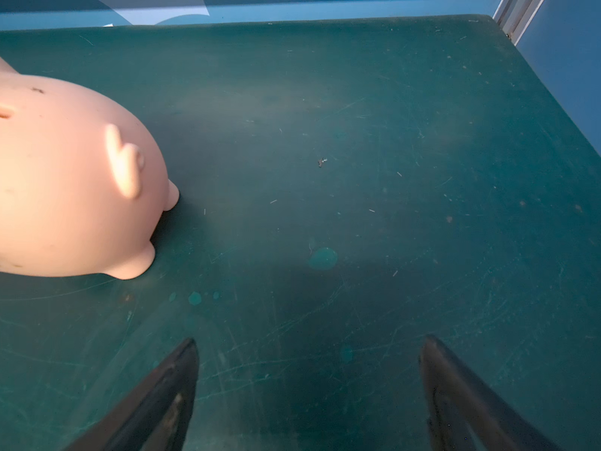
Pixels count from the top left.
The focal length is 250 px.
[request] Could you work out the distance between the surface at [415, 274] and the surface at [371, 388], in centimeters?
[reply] 7.3
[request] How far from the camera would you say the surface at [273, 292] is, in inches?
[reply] 6.7
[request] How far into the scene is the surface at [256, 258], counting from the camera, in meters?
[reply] 0.183
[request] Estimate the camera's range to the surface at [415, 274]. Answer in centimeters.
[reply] 17.6
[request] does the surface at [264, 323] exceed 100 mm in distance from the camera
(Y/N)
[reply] Y
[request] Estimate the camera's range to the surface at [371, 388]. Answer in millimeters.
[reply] 145
